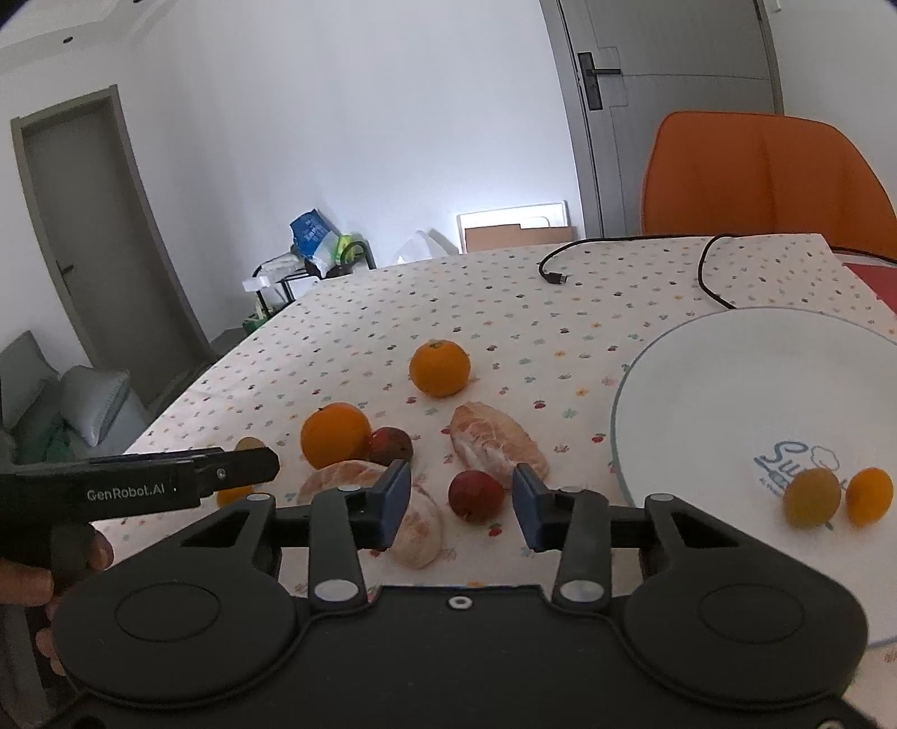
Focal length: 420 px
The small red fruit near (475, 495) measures 3 centimetres across.
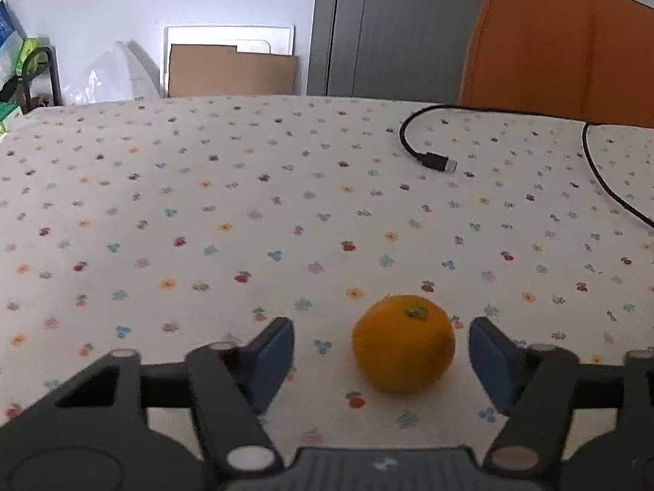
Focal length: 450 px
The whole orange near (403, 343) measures 4 centimetres across.
